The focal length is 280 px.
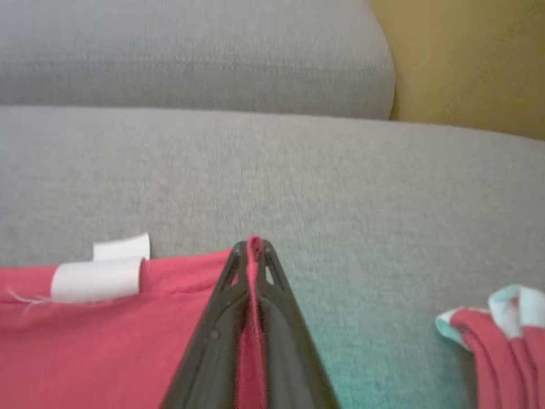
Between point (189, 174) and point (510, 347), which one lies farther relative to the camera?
point (189, 174)

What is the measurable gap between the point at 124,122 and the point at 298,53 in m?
0.218

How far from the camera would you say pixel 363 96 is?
0.362 m

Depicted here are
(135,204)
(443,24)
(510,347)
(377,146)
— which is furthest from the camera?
(443,24)

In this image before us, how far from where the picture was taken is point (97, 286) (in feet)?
0.350

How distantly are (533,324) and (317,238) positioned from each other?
87mm

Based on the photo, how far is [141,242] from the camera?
129mm

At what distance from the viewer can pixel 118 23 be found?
0.982 feet

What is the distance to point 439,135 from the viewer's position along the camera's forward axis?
0.250 meters

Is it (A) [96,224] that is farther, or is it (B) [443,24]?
(B) [443,24]

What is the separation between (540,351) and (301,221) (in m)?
0.103

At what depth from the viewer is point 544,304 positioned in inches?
3.93

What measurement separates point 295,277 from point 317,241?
2.4 cm

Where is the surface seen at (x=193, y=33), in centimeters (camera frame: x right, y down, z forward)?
(-8.6, -18.4, 30.9)

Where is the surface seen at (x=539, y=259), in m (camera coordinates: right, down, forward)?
(0.154, 0.032, 0.167)

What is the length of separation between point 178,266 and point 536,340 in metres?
0.134

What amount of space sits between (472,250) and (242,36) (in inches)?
11.76

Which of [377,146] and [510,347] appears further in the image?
[377,146]

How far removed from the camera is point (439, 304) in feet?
0.447

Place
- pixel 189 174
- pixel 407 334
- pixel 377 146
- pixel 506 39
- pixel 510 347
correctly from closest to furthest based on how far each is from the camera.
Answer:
1. pixel 510 347
2. pixel 407 334
3. pixel 189 174
4. pixel 377 146
5. pixel 506 39

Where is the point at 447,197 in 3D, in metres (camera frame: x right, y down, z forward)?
(0.111, -0.004, 0.187)

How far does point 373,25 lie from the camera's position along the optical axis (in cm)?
39.1

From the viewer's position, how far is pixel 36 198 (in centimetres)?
13.7
